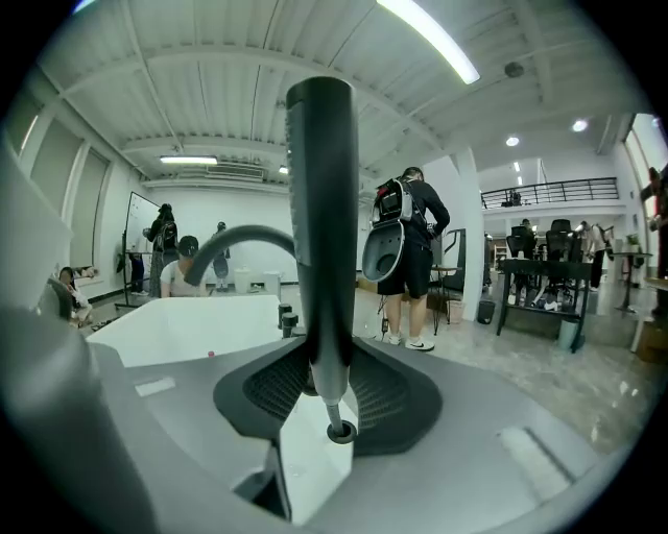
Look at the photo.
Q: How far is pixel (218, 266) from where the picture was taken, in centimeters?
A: about 294.3 cm
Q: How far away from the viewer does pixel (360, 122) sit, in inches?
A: about 77.7 in
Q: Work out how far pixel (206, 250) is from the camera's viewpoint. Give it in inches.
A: about 7.3 in
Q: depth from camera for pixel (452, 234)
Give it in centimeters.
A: about 245.5 cm
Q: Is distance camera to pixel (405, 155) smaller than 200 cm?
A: nope
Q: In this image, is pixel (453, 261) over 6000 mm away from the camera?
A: nope
